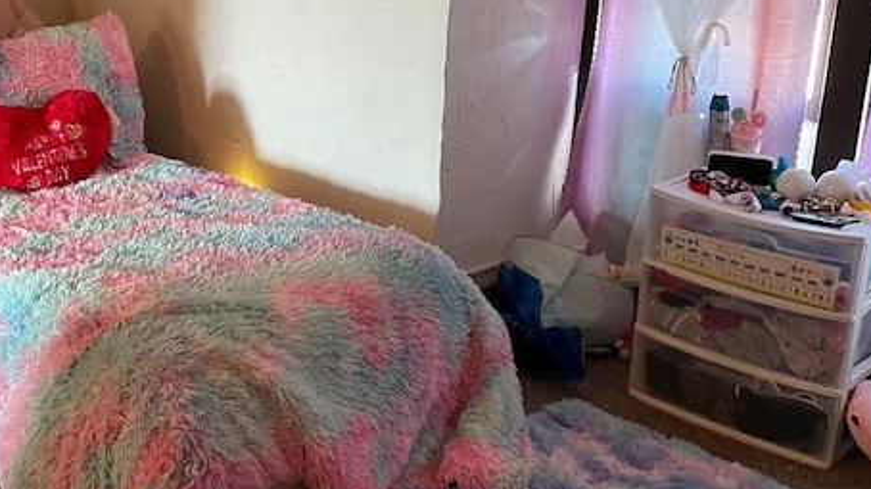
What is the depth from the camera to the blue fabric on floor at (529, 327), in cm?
326.4
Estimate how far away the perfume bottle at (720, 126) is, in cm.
338.1
